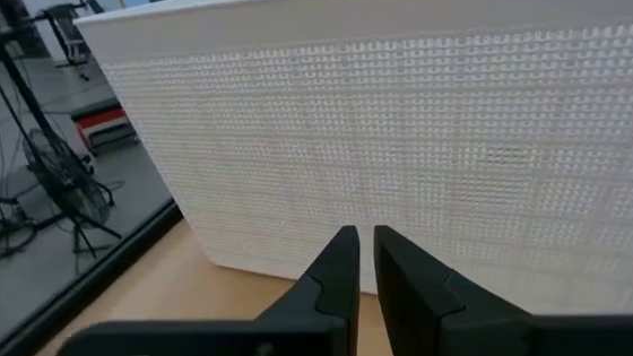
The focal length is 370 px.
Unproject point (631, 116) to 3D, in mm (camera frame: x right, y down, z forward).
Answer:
(128, -25, 142)

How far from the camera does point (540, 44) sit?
0.139m

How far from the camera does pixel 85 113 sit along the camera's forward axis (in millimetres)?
2588

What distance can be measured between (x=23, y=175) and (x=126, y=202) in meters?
0.856

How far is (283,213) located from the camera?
0.818 ft

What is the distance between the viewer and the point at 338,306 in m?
0.061

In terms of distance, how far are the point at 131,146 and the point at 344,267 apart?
116.11 inches

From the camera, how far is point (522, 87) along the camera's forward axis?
5.91 inches

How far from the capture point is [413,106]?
6.76 inches

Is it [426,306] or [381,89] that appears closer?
[426,306]

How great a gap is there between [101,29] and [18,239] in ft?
7.050

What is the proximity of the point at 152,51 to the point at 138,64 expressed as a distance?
0.053 ft

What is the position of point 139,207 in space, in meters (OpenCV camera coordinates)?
(-0.920, 0.153, 1.930)

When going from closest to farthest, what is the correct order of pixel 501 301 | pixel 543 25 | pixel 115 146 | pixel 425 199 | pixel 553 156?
pixel 501 301 → pixel 543 25 → pixel 553 156 → pixel 425 199 → pixel 115 146

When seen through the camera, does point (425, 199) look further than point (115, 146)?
No

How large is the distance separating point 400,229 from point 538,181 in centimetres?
8.0

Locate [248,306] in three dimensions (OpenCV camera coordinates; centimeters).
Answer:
(-5.2, 9.9, 28.4)

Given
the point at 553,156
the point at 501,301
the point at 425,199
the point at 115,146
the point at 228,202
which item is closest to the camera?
the point at 501,301

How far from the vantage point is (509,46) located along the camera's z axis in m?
0.143

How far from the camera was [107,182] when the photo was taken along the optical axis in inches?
88.14

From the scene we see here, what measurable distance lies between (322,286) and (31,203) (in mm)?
2583

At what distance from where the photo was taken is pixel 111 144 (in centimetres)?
272.5

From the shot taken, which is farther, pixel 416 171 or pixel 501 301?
pixel 416 171
